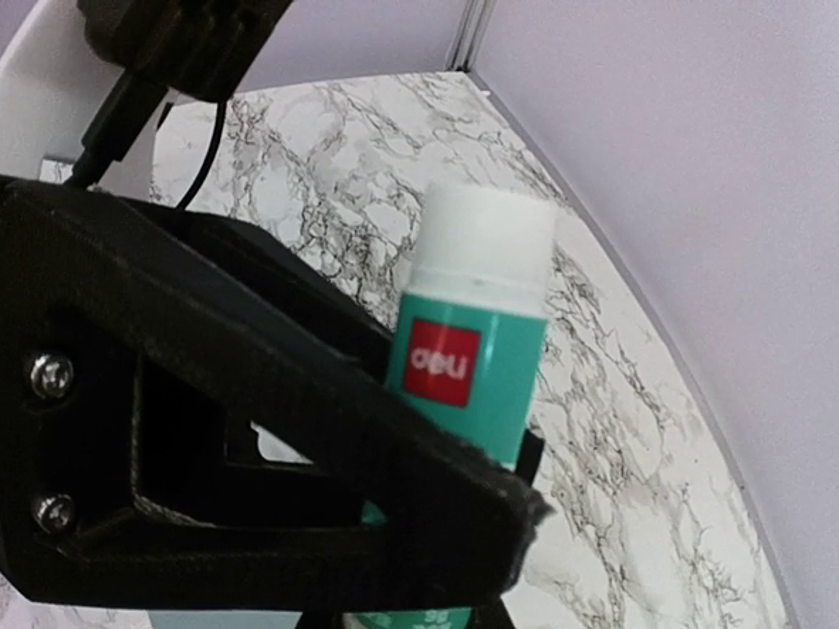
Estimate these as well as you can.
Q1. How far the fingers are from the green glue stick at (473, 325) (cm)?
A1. 6.5

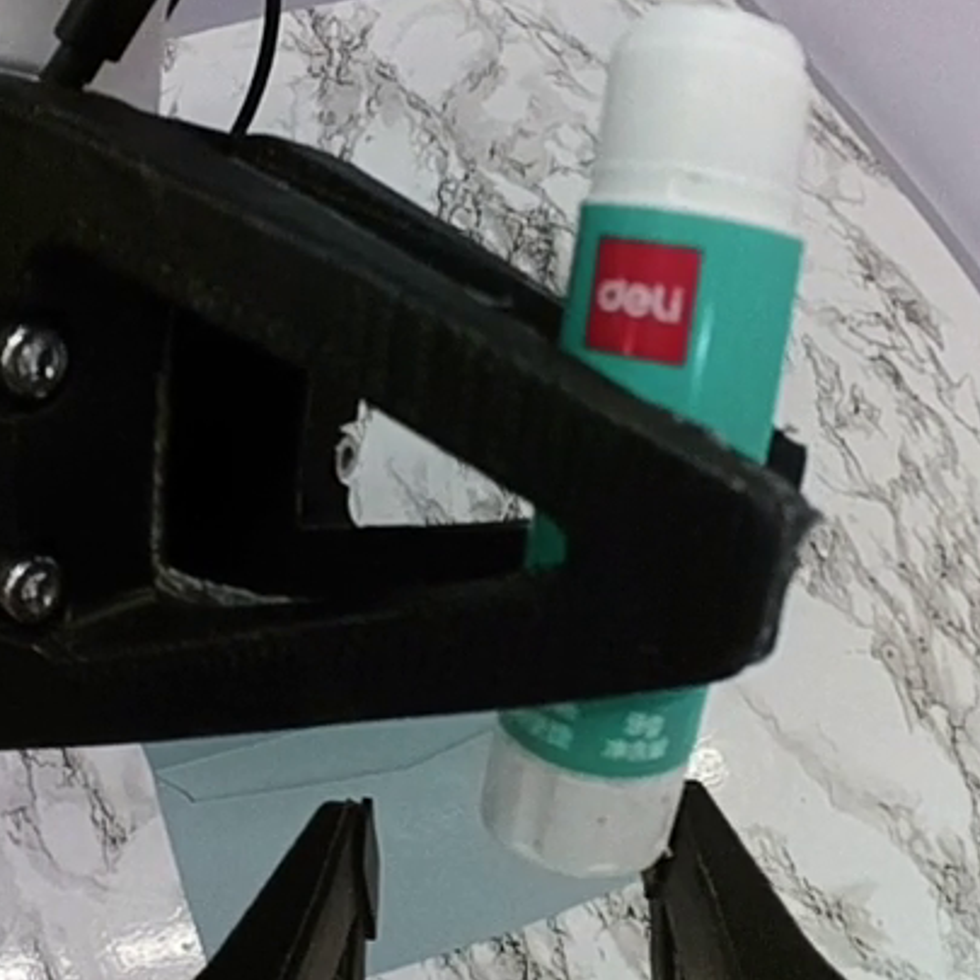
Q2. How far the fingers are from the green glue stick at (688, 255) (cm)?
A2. 7.3

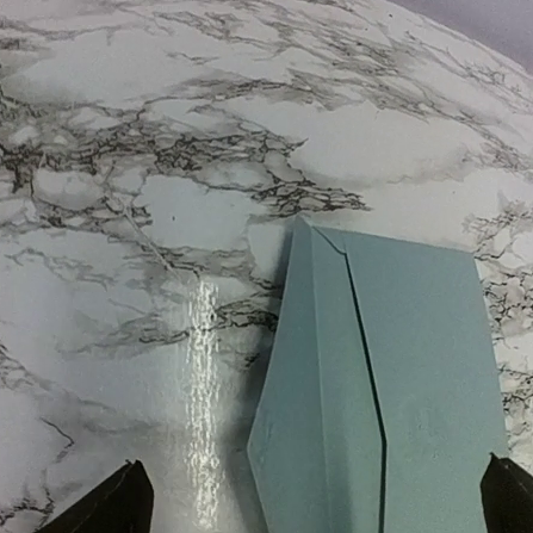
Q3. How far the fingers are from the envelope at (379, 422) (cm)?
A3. 9.2

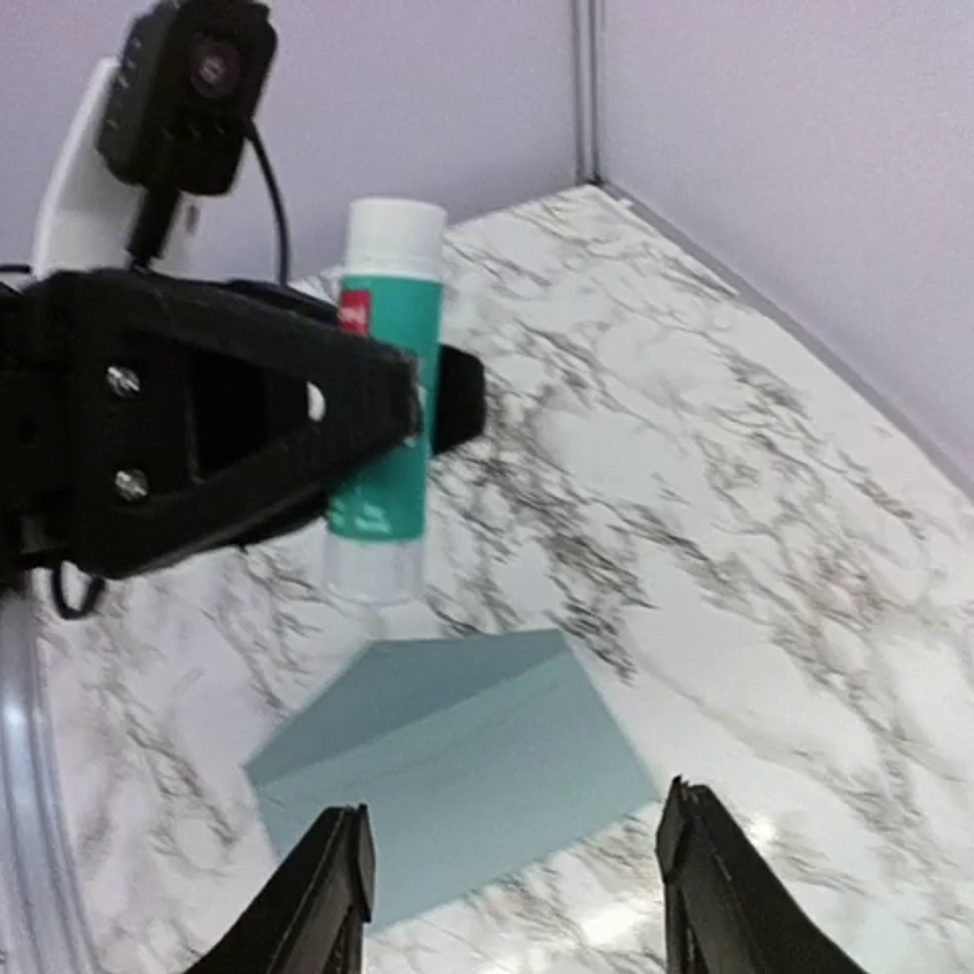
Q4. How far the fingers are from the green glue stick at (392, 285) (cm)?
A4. 9.2

